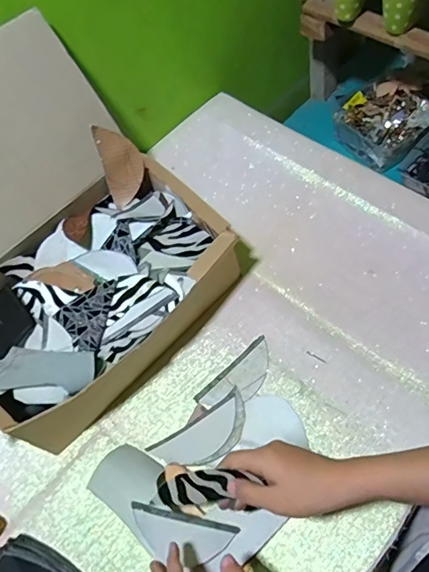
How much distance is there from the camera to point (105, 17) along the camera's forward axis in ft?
1.985

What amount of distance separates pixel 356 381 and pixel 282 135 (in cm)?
40.2

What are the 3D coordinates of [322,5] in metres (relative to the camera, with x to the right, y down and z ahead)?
(0.170, -0.441, 0.713)

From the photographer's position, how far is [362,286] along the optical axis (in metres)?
0.607

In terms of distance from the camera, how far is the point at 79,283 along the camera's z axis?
1.973 feet

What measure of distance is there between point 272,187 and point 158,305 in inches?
10.17

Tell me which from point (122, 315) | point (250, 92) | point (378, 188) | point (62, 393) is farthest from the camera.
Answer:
point (250, 92)

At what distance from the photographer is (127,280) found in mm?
592

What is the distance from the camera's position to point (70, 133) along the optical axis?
1.937ft

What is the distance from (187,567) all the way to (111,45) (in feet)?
2.012

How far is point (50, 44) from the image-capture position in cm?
54.3

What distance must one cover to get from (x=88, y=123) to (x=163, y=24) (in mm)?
201

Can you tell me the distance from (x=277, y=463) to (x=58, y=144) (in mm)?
439

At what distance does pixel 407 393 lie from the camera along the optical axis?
20.91 inches

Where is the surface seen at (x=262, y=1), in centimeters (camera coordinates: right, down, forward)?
(8.2, -48.6, 78.4)

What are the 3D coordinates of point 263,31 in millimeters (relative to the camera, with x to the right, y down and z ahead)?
(88, -456, 825)

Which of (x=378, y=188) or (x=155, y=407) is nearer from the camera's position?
(x=155, y=407)

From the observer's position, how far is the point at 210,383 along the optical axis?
58.4 centimetres

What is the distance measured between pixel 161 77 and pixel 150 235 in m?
0.263

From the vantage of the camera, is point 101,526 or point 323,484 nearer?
point 323,484

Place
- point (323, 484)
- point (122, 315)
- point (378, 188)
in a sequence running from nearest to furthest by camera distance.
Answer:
1. point (323, 484)
2. point (122, 315)
3. point (378, 188)

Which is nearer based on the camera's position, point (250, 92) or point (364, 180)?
point (364, 180)

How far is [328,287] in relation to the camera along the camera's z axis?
0.620 metres
